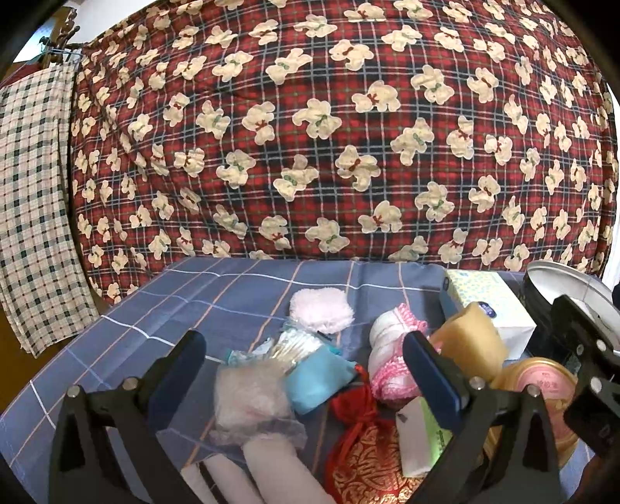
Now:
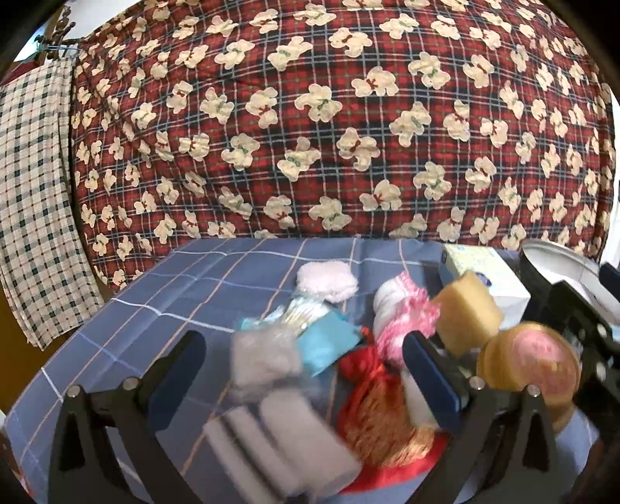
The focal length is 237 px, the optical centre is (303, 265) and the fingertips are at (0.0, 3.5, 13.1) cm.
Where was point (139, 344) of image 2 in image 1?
[125, 368]
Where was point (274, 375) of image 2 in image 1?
[259, 417]
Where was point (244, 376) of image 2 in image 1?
[228, 416]
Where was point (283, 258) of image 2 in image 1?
[277, 282]
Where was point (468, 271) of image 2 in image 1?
[472, 304]
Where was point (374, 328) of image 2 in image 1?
[370, 365]
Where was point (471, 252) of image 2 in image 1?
[475, 279]
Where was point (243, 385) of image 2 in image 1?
[226, 426]
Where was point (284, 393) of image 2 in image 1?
[269, 437]
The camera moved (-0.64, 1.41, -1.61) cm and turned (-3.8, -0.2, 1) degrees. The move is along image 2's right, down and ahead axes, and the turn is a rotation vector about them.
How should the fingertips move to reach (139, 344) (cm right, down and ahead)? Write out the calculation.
Match in image 1: (125, 368)
Lens distortion: too large to triangulate
Depth ≈ 21.7 cm
Right of the camera ≈ -19.1 cm
Down from the camera ≈ 9.3 cm
From the fingertips = (right, down, depth) − fingertips = (-19.1, 9.3, 21.7) − (0.0, 3.5, 13.1) = (-19.1, 5.8, 8.6) cm
Between the fingers? no
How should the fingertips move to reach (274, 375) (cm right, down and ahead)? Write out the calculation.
Match in image 1: (259, 417)
Lens distortion: too large to triangulate
Depth ≈ 15.2 cm
Right of the camera ≈ -2.0 cm
Down from the camera ≈ 7.7 cm
From the fingertips = (right, down, depth) − fingertips = (-2.0, 7.7, 15.2) − (0.0, 3.5, 13.1) = (-2.0, 4.2, 2.1) cm
Between the fingers? no
